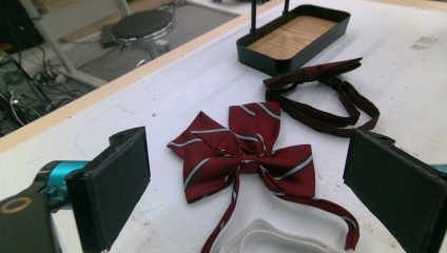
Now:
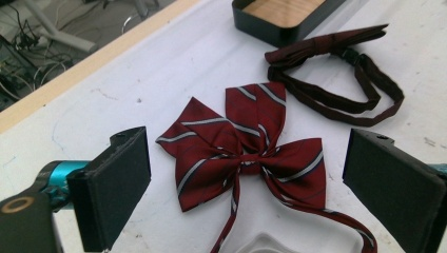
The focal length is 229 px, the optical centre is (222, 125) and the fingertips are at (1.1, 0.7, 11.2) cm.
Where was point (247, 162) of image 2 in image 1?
[246, 160]
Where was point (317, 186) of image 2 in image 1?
[307, 183]
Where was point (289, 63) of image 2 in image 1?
[283, 85]
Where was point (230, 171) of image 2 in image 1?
[231, 168]
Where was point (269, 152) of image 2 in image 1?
[266, 154]
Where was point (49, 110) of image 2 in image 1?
[73, 120]
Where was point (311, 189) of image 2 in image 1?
[302, 185]
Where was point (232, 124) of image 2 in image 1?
[234, 134]
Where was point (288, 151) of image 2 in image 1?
[282, 154]
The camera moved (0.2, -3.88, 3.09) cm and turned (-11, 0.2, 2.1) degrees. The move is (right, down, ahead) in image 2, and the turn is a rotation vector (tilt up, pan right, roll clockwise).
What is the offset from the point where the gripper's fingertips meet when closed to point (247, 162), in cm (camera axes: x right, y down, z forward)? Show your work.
In image 1: (246, 160)
Lens distortion: small
With the camera's turn undone = (246, 160) rotated by (11, -0.2, -2.1) degrees = (245, 115)
Shift in y = 115 - 162 = -47 px
Pixels from centre = 115 - 125 = -10 px
Depth = (focal length · move down - pixels from centre · move ahead) / shift = (229 · (-3.88) - (-10) · 3.09) / (-47) = (-888.52 - (-30.9)) / (-47) = -857.62 / (-47) = 18.2 cm
Right of the camera = (x - centre x) · depth / focal length = (247 - 222) · 18.2 / 229 = 2.0 cm
Down from the camera = (y - centre y) · depth / focal length = (162 - 125) · 18.2 / 229 = 2.9 cm
Offset = (right, down, depth) - fingertips = (2.0, 2.9, 18.2) - (1.1, 0.7, 11.2) = (0.9, 2.2, 7.0) cm
Between the fingers? no
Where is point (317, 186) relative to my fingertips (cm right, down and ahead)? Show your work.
In image 1: (307, 183)
Lens distortion: small
With the camera's turn undone = (307, 183) rotated by (11, -0.2, -2.1) degrees = (305, 135)
Shift in y = 135 - 186 = -51 px
Pixels from centre = 135 - 125 = 10 px
Depth = (focal length · move down - pixels from centre · move ahead) / shift = (229 · (-3.88) - 10 · 3.09) / (-51) = (-888.52 - 30.9) / (-51) = -919.42 / (-51) = 18.0 cm
Right of the camera = (x - centre x) · depth / focal length = (317 - 222) · 18.0 / 229 = 7.5 cm
Down from the camera = (y - centre y) · depth / focal length = (186 - 125) · 18.0 / 229 = 4.8 cm
Offset = (right, down, depth) - fingertips = (7.5, 4.8, 18.0) - (1.1, 0.7, 11.2) = (6.4, 4.1, 6.8) cm
Between the fingers? no
